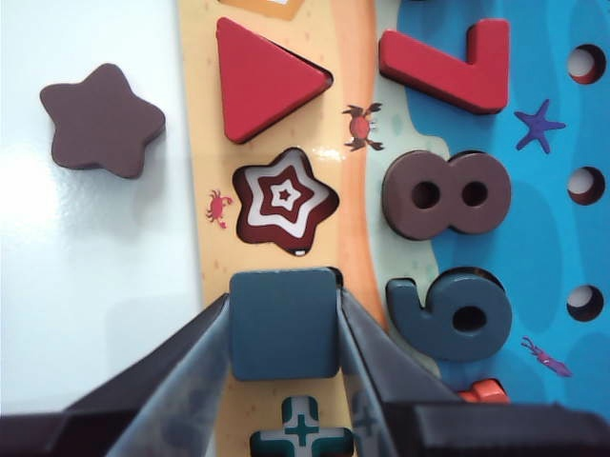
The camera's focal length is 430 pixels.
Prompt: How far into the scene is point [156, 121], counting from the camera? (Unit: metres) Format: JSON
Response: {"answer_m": 0.125}

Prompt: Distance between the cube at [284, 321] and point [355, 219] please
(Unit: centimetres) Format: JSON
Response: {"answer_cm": 3.9}

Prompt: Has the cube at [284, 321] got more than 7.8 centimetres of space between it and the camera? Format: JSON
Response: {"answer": true}

